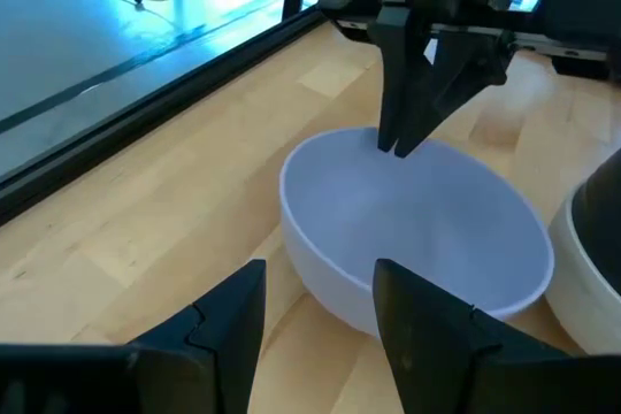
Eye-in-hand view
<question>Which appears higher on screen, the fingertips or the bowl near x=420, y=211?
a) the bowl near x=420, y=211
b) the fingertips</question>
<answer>a) the bowl near x=420, y=211</answer>
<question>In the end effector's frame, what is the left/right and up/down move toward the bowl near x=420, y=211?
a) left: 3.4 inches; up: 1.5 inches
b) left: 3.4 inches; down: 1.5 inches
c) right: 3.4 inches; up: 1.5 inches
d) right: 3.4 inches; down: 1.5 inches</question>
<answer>d) right: 3.4 inches; down: 1.5 inches</answer>
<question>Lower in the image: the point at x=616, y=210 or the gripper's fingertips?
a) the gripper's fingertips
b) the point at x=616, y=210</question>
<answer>a) the gripper's fingertips</answer>
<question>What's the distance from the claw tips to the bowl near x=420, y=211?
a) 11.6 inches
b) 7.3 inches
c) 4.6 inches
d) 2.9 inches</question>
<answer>b) 7.3 inches</answer>
